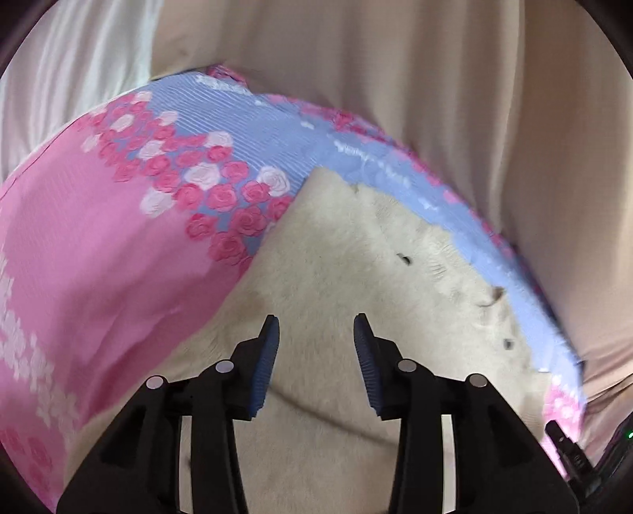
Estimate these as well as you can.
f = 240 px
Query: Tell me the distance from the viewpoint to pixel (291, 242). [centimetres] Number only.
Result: 20.0
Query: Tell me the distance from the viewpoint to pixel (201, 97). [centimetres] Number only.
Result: 26.2
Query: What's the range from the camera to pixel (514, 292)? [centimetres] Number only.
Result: 32.4
